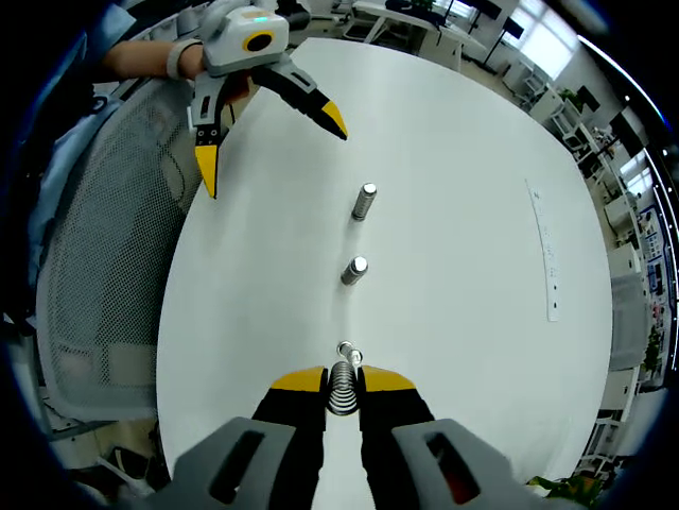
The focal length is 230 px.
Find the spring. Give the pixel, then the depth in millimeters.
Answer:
[340,386], 95 millimeters

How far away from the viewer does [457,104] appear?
0.38 metres

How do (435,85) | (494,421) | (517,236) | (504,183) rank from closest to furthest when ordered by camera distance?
(494,421) → (517,236) → (504,183) → (435,85)

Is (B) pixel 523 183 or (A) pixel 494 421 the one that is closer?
(A) pixel 494 421

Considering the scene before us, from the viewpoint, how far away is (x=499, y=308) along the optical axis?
0.26m

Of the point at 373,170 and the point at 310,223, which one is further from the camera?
the point at 373,170

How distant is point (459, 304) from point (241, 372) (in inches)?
10.42

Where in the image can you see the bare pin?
(347,352)

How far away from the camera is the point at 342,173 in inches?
10.88

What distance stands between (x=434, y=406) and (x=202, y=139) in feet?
1.21

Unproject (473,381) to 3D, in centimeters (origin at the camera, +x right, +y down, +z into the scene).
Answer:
(16.7, 15.3, 22.4)

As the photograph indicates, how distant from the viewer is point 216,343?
20.3cm

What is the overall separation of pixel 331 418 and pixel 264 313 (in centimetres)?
13.3

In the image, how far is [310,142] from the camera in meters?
0.28

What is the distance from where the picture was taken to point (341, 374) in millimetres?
104

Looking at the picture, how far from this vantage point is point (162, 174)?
0.735ft

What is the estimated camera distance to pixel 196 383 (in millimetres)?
186

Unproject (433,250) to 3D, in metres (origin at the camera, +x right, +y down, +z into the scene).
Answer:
(0.111, -0.016, 0.264)

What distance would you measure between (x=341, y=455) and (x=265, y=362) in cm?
13.9
